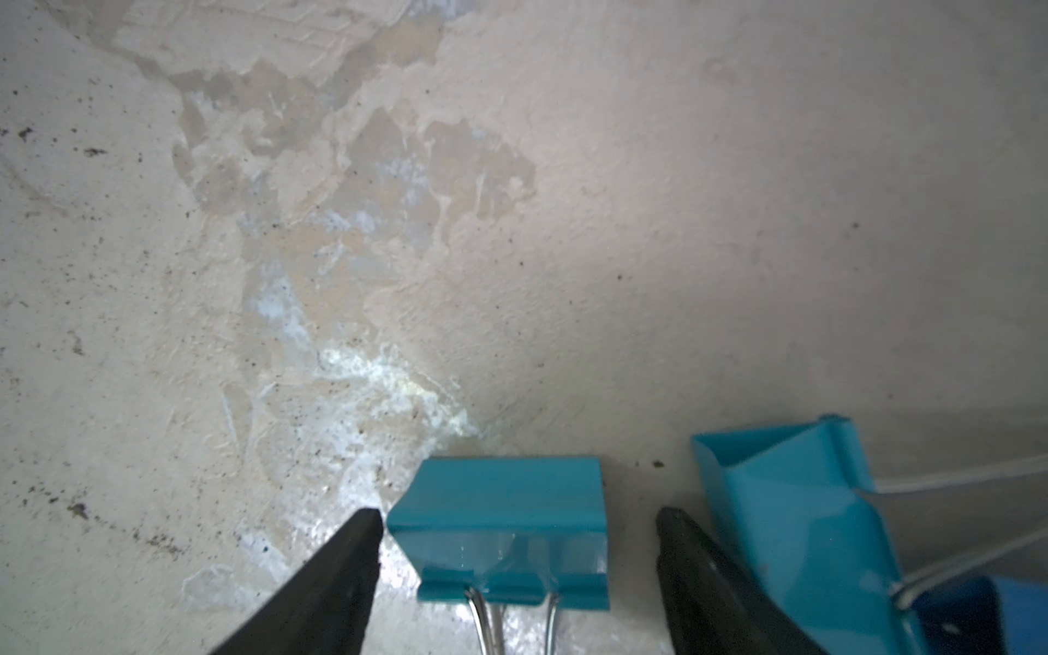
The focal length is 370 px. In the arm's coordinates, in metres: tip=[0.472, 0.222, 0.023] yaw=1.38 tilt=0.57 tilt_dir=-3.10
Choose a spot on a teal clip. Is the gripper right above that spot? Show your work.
Teal clip: at (504, 498)
Going straight down, the gripper lands at: (520, 535)
Gap right in the picture ~ -0.003 m
Gap up in the picture ~ 0.011 m
Picture right, in the arm's axes = (cos(yaw), sin(yaw)) = (cos(1.38), sin(1.38)) = (0.190, 0.982)
Picture up, in the arm's axes = (-sin(yaw), cos(yaw)) = (-0.982, 0.190)
Move = gap right * picture right + gap up * picture up = -0.003 * (0.190, 0.982) + 0.011 * (-0.982, 0.190) = (-0.011, -0.001) m
New position = tip + move = (0.472, 0.222) + (-0.011, -0.001) = (0.461, 0.221) m
Length of the move = sqrt((-0.011)**2 + (-0.001)**2) = 0.011 m
Lined up (within 0.02 m)? 0.011 < 0.02, so yes
